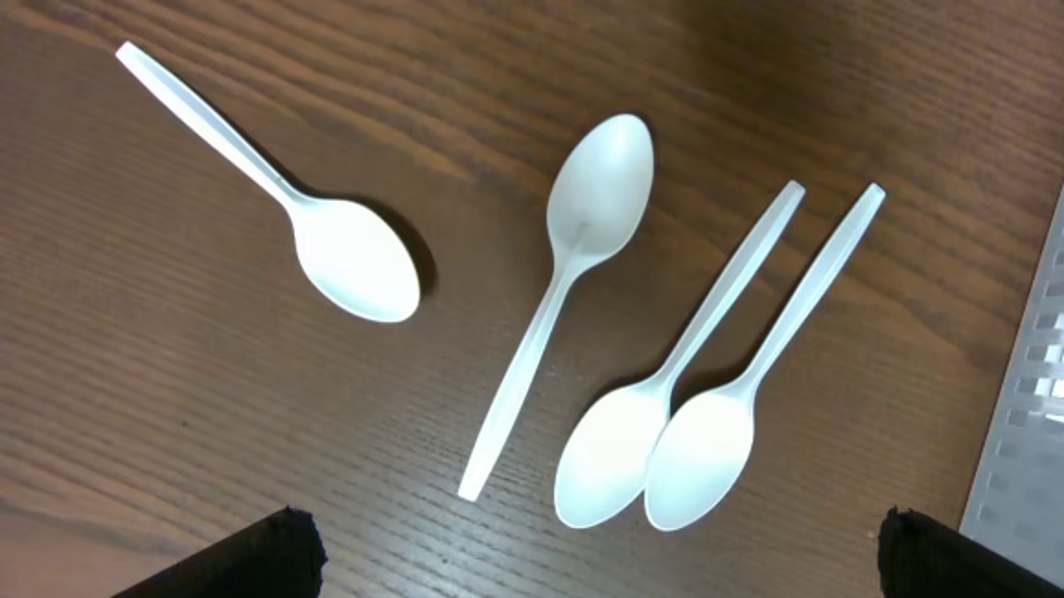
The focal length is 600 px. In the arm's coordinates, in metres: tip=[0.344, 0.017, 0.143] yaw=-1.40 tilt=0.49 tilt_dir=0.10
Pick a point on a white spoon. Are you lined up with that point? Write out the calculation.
White spoon: at (705, 442)
Where the gripper would land: (575, 429)
Gap right in the image ≈ 0.052 m
Gap up in the image ≈ -0.005 m
Image right, in the arm's axes = (cos(yaw), sin(yaw)) = (cos(-1.40), sin(-1.40)) = (0.170, -0.985)
Image up, in the arm's axes = (-sin(yaw), cos(yaw)) = (0.985, 0.170)
Move = gap right · image right + gap up · image up = 0.052 · (0.170, -0.985) + (-0.005) · (0.985, 0.170) = (0.004, -0.052) m
Goal = tip + move = (0.344, 0.017) + (0.004, -0.052) = (0.348, -0.035) m
Distance to move = √(0.004² + (-0.052)²) = 0.052 m
Lined up (within 0.02 m)? 0.052 ≥ 0.02, so no
